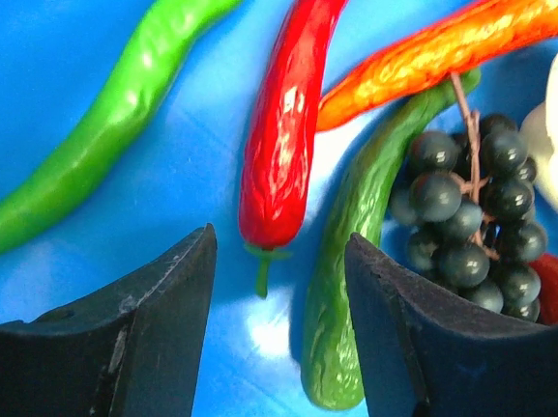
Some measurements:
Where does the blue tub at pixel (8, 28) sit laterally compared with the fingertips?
Roughly 10.6 centimetres to the left.
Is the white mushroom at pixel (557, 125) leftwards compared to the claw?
no
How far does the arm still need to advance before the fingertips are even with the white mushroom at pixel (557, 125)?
About 4.2 centimetres, forward only.
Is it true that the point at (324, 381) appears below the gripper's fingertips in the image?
Yes.
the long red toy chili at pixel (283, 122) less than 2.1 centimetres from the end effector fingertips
no
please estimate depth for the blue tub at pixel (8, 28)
About 16.2 centimetres from the camera.
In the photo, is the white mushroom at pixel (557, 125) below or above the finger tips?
The white mushroom at pixel (557, 125) appears above the finger tips in the photo.
